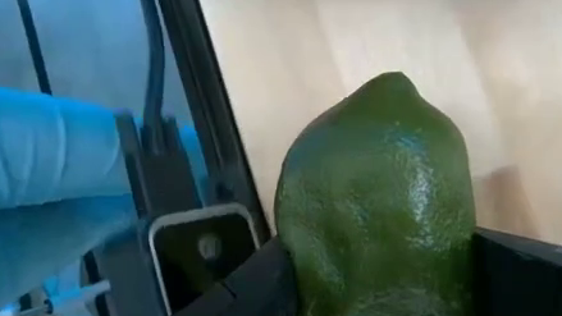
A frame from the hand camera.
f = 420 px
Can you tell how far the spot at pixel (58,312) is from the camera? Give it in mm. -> 1508 millimetres, roughly.
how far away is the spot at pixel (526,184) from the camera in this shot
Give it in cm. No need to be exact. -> 11 centimetres.
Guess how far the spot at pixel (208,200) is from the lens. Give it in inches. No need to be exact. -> 7 inches, roughly.
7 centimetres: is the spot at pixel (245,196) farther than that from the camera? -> Yes
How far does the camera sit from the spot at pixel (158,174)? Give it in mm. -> Depth: 151 millimetres.
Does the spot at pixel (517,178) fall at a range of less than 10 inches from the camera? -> Yes
